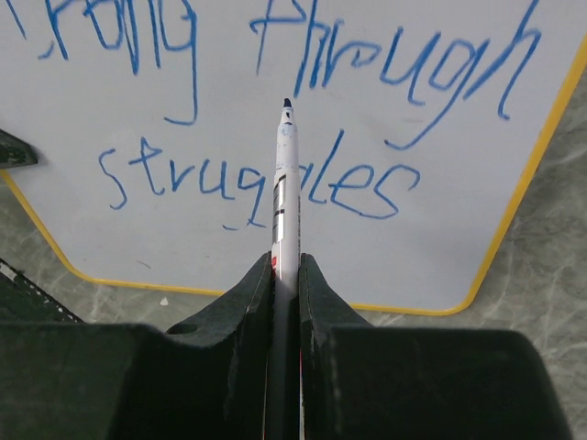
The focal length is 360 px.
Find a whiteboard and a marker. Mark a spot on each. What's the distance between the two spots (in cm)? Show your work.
Whiteboard: at (428, 101), depth ≈ 18.9 cm
Marker: at (282, 410), depth ≈ 9.7 cm
Gap in the image plane ≈ 13.5 cm
Depth gap = 18.9 - 9.7 = 9.2 cm
Total distance = sqrt(gap in the image plane^2 + depth gap^2) = sqrt(13.5^2 + 9.2^2) = 16.3 cm
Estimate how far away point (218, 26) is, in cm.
17.7
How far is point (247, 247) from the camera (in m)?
0.287
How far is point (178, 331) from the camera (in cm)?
7.7
